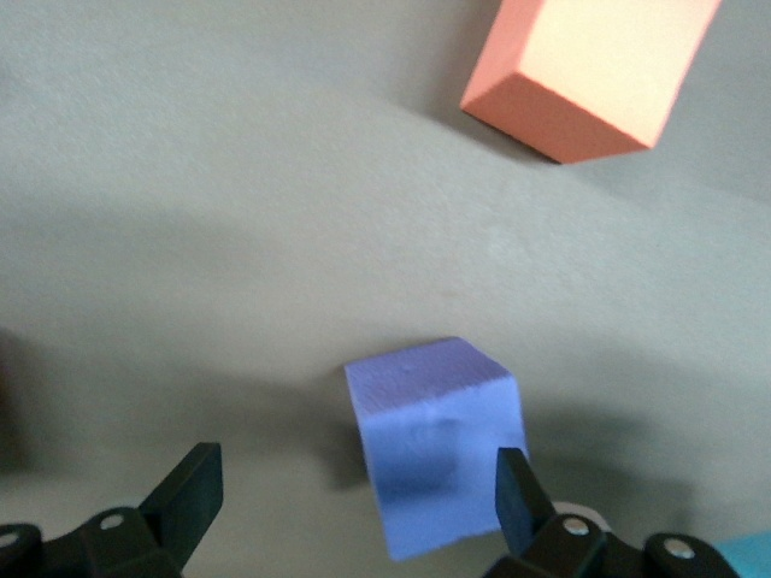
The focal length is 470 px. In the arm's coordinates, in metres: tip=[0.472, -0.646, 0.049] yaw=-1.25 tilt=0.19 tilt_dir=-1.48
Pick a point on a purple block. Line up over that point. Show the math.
Purple block: pixel (435, 458)
Spot straight below the gripper: (344, 410)
Offset right in the image ≈ 0.025 m
Offset up in the image ≈ 0.005 m, after correcting for the viewing angle (in raw pixels, the point is below the landing spot)
Image right, in the arm's axes = (cos(yaw), sin(yaw)) = (cos(-1.25), sin(-1.25)) = (0.315, -0.949)
Image up, in the arm's axes = (-sin(yaw), cos(yaw)) = (0.949, 0.315)
Move = offset right × image right + offset up × image up = 0.025 × (0.315, -0.949) + 0.005 × (0.949, 0.315) = (0.013, -0.022) m
New position = tip + move = (0.472, -0.646) + (0.013, -0.022) = (0.485, -0.668) m
Distance to move = √(0.013² + (-0.022)²) = 0.026 m
Lined up already (within 0.02 m)? 0.026 ≥ 0.02, so no
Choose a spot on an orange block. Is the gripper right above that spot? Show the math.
Orange block: pixel (590, 72)
Spot straight below the gripper: (344, 410)
Offset right in the image ≈ 0.082 m
Offset up in the image ≈ 0.135 m
Image right, in the arm's axes = (cos(yaw), sin(yaw)) = (cos(-1.25), sin(-1.25)) = (0.315, -0.949)
Image up, in the arm's axes = (-sin(yaw), cos(yaw)) = (0.949, 0.315)
Move = offset right × image right + offset up × image up = 0.082 × (0.315, -0.949) + 0.135 × (0.949, 0.315) = (0.154, -0.035) m
New position = tip + move = (0.472, -0.646) + (0.154, -0.035) = (0.626, -0.681) m
Distance to move = √(0.154² + (-0.035)²) = 0.158 m
Lined up (within 0.02 m)? 0.158 ≥ 0.02, so no
